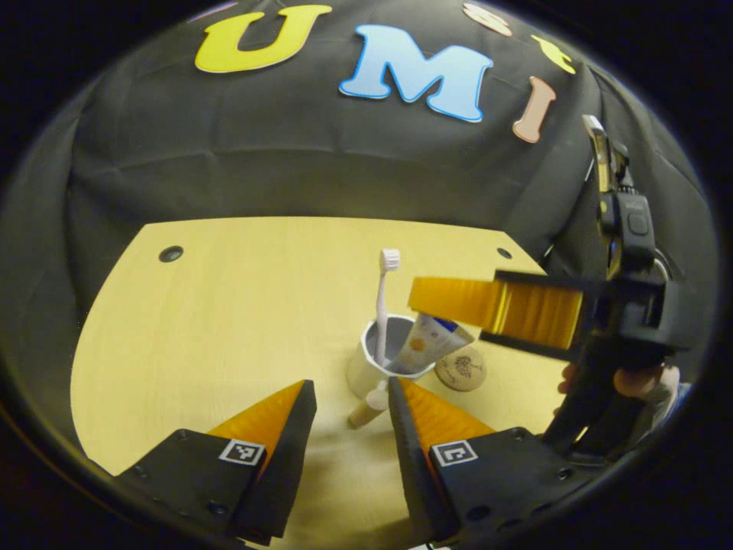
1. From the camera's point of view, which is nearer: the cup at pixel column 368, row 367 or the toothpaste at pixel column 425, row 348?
the toothpaste
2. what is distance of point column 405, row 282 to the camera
49.4 centimetres
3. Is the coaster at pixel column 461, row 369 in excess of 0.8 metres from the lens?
no
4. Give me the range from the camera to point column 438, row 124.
51.0 centimetres
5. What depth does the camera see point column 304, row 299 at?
40.3 centimetres
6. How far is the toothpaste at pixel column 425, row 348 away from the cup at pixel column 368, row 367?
7.5 centimetres
